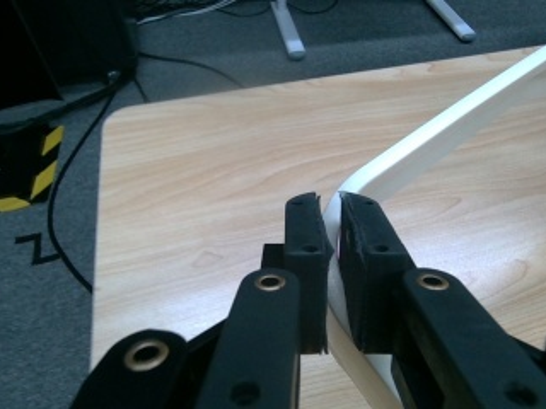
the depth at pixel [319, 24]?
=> around 1620 millimeters
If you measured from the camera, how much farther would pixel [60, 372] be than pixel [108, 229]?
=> around 527 millimeters
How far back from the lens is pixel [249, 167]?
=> around 310 millimeters
